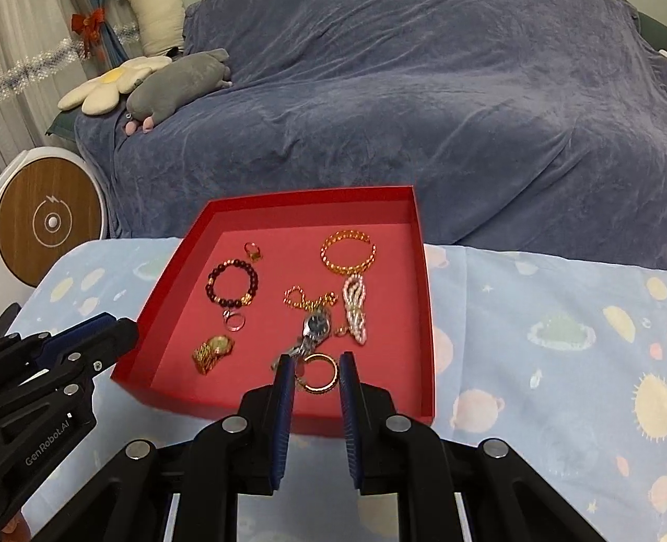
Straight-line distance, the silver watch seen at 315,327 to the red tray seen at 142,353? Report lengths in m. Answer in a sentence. Going straight from the silver watch seen at 315,327 to the red tray seen at 142,353 covers 0.157 meters.
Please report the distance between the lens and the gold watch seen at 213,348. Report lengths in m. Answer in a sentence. From the lens, the gold watch seen at 213,348 is about 0.255 meters away.
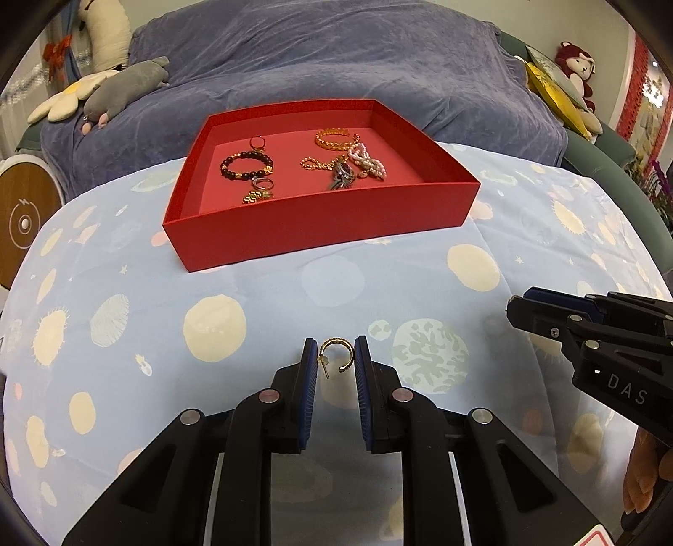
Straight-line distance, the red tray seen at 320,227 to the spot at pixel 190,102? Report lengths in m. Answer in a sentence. Going straight from the red tray seen at 320,227 to the spot at pixel 190,102 covers 0.768 meters.
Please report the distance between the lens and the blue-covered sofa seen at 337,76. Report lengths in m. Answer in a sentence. From the lens, the blue-covered sofa seen at 337,76 is about 0.615 meters away.
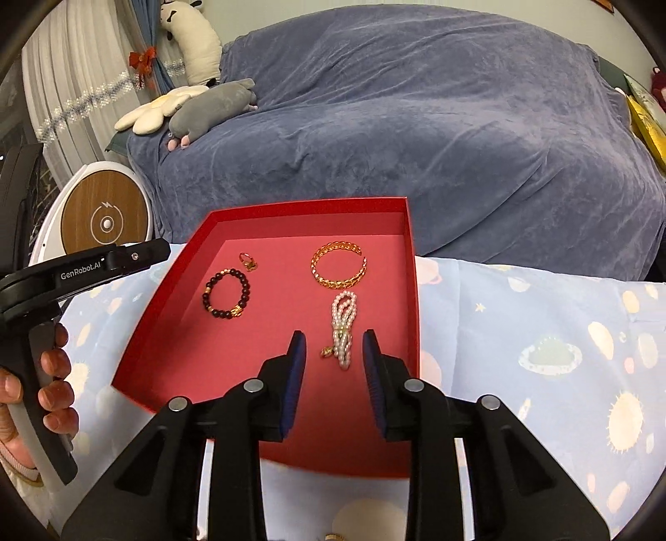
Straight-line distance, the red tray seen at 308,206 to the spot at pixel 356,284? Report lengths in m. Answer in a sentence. Going straight from the red tray seen at 308,206 to the spot at pixel 356,284 covers 0.100 meters.
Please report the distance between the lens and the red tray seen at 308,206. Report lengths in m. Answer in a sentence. From the lens, the red tray seen at 308,206 is about 0.273 meters away.
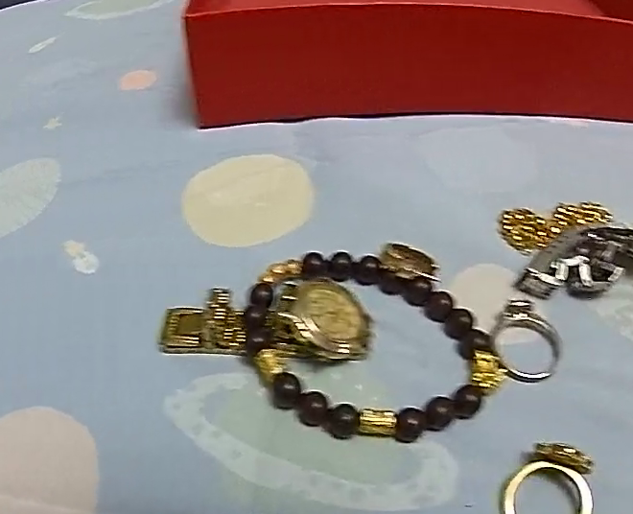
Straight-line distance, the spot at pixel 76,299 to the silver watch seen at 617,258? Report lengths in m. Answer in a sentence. Going straight from the spot at pixel 76,299 to the silver watch seen at 617,258 covers 0.172 meters.
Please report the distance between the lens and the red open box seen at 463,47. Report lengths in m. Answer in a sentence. From the lens, the red open box seen at 463,47 is about 0.216 meters away.
